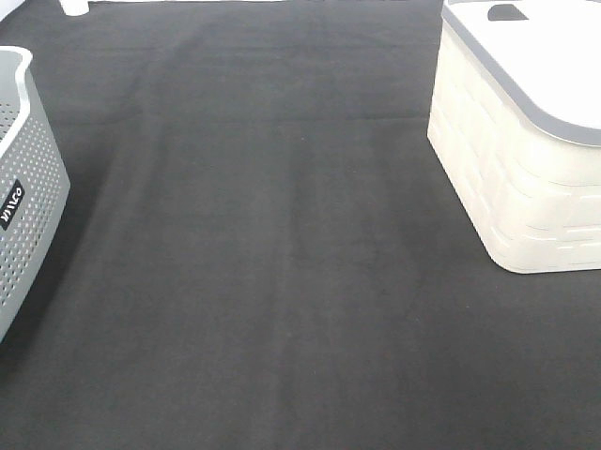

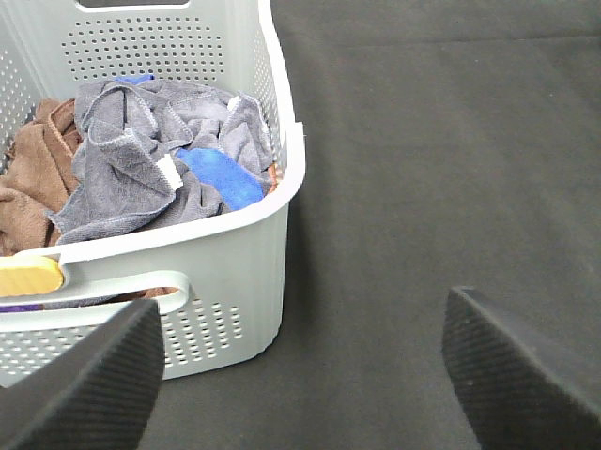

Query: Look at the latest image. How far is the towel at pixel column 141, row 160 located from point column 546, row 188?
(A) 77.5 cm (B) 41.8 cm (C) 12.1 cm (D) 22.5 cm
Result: (B)
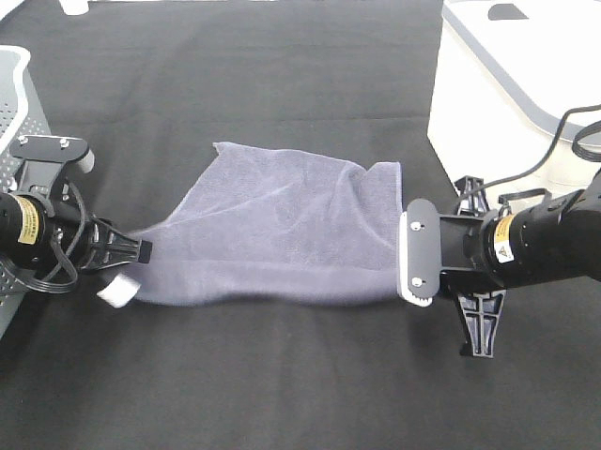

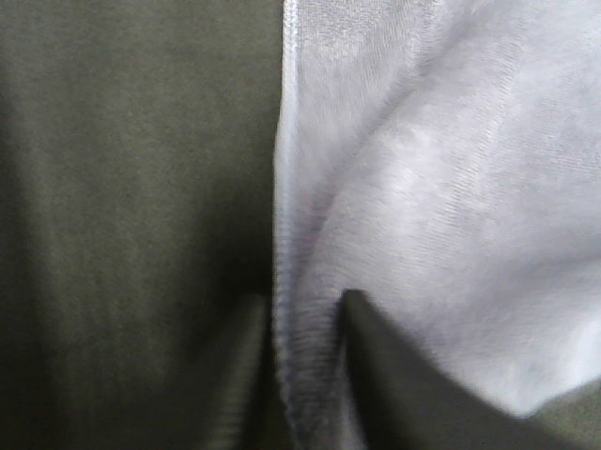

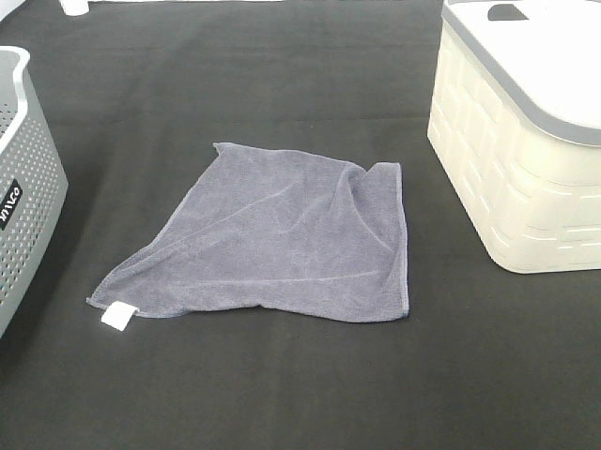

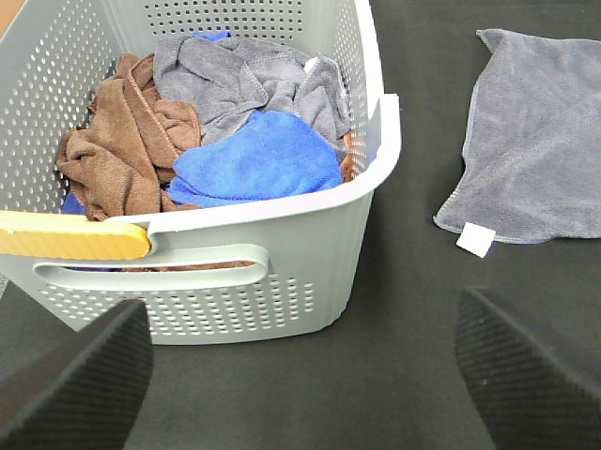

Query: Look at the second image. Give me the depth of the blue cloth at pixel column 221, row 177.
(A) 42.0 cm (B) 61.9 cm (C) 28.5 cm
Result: (A)
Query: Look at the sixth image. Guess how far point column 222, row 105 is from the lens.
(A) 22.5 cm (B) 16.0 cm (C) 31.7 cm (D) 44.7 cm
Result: (D)
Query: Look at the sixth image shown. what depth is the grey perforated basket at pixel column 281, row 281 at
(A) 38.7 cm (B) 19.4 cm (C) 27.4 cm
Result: (C)
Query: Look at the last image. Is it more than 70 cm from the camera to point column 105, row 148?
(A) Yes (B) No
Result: (B)
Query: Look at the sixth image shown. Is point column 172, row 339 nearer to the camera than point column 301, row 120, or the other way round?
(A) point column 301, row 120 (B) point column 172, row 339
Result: (B)
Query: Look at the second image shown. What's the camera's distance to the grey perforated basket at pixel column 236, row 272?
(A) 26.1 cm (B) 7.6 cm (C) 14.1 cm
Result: (A)
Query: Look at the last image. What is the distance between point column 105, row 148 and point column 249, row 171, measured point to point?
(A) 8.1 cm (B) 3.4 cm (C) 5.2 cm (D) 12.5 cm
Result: (D)
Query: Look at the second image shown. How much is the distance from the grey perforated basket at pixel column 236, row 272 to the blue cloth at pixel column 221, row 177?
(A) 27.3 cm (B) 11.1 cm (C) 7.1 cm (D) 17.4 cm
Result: (D)
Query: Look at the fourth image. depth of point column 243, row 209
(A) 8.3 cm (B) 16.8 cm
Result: (B)
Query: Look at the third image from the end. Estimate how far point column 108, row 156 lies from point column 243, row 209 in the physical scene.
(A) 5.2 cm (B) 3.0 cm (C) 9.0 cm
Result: (A)
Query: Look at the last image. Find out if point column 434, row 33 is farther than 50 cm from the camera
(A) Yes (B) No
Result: (A)
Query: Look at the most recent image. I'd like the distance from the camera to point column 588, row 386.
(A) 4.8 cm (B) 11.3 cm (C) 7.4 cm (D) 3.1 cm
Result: (C)
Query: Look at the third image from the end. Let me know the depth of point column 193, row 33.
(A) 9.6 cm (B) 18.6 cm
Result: (B)
